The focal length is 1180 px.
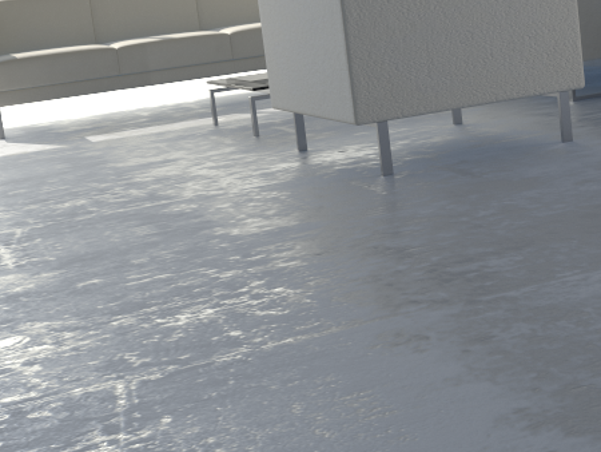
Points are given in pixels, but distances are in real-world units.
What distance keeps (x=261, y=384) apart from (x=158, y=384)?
0.17 meters

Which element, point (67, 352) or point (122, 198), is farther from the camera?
point (122, 198)

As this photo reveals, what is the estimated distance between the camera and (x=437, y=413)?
1.52 m

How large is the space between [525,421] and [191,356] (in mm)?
641

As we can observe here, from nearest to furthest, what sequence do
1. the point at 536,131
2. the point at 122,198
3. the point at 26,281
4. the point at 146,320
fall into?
the point at 146,320, the point at 26,281, the point at 122,198, the point at 536,131

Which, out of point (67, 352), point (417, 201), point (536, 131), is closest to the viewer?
point (67, 352)

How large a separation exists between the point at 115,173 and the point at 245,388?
2462mm

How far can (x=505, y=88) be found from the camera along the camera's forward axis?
3394 millimetres

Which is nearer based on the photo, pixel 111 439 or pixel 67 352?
pixel 111 439

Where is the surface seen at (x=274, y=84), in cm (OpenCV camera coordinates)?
(-9, -47, 393)

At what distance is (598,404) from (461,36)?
2.00 meters

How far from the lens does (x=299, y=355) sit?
6.04ft

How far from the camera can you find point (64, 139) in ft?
17.6

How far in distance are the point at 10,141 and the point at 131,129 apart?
1.93 feet

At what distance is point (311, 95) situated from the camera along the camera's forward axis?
3580 millimetres

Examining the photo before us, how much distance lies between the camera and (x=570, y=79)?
346cm

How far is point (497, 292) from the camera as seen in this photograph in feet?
6.65

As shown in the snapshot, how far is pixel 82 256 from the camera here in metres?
2.79

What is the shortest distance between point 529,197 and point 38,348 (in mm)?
1236

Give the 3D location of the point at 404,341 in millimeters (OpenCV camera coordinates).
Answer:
(160, 177, 1832)

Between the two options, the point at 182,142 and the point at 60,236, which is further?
the point at 182,142

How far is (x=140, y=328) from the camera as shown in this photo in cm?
212

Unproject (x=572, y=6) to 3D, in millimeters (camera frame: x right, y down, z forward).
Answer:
(804, -649, 3423)
